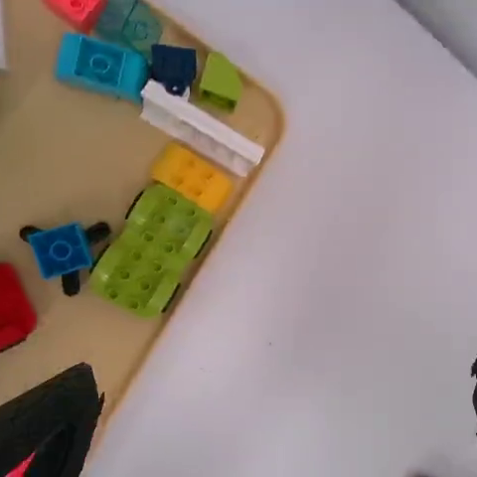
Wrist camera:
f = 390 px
The yellow brick at [191, 176] sits 23.8cm from the gripper's fingertips.
